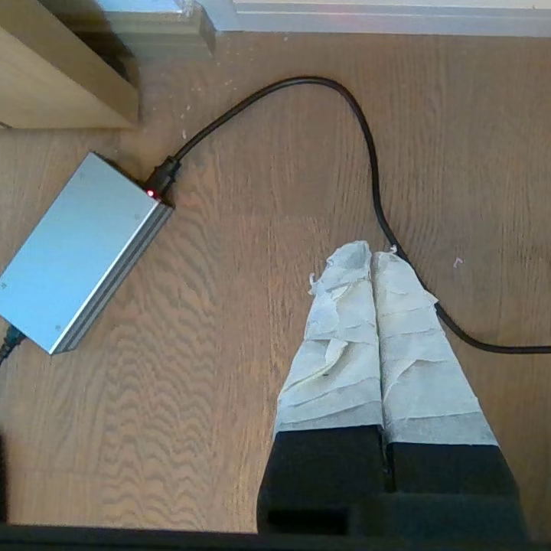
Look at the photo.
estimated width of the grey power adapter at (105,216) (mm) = 108
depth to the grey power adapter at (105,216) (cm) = 53.2
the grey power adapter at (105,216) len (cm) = 20.5
